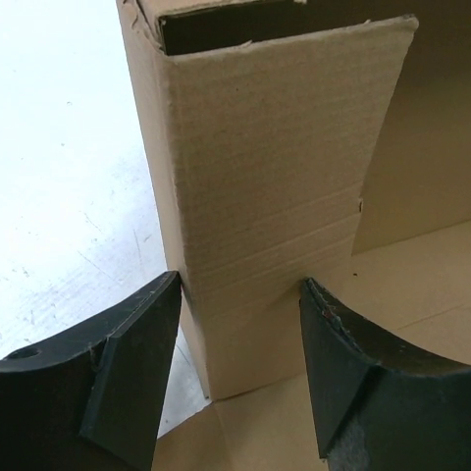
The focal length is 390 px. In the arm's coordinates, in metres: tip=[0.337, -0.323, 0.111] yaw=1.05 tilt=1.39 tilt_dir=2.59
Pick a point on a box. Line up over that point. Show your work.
Box: pixel (264, 97)
Going straight down, the gripper lands at: (239, 284)
Error right in the picture ≈ -0.005 m, after correcting for the viewing angle (in raw pixels, the point is right of the landing spot)
Error up in the picture ≈ 0.010 m
Picture right, in the arm's axes = (cos(yaw), sin(yaw)) = (cos(1.05), sin(1.05)) = (0.498, 0.867)
Picture up, in the arm's axes = (-sin(yaw), cos(yaw)) = (-0.867, 0.498)
Move = error right * picture right + error up * picture up = -0.005 * (0.498, 0.867) + 0.010 * (-0.867, 0.498) = (-0.011, 0.001) m
Goal = tip + move = (0.337, -0.323) + (-0.011, 0.001) = (0.326, -0.322) m
Length of the move = sqrt((-0.011)^2 + 0.001^2) = 0.011 m
Lined up before moving (within 0.02 m)? 0.011 < 0.02, so yes
